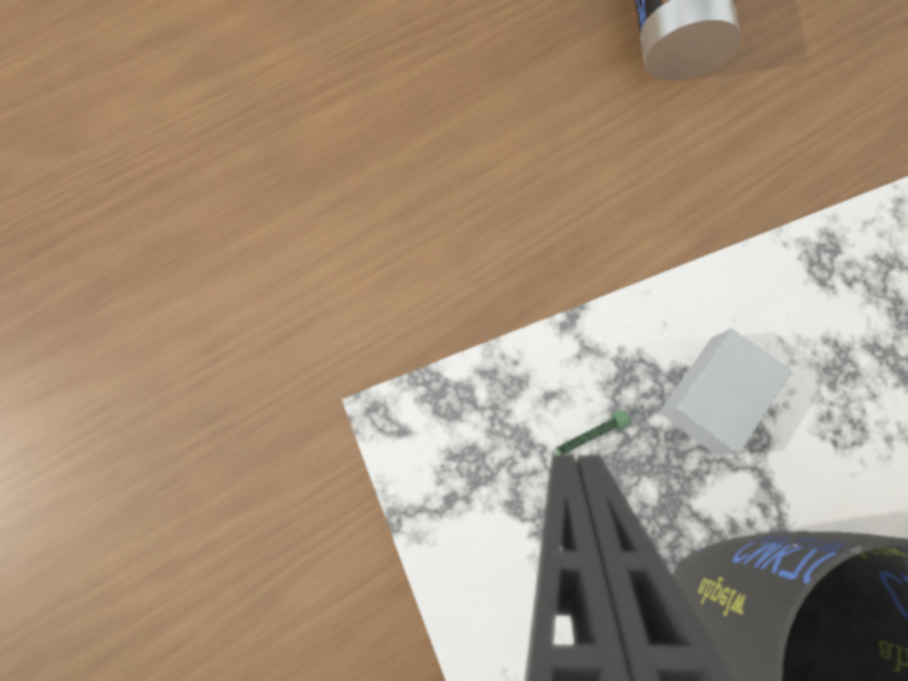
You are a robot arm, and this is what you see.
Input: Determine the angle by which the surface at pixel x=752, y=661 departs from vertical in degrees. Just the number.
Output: 1
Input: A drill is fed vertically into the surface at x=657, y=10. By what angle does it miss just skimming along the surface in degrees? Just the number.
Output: 30
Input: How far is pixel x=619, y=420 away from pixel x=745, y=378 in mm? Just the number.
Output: 55
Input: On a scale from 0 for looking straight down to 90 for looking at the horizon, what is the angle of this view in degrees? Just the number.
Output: 12
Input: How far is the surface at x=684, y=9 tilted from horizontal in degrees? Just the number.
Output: 28
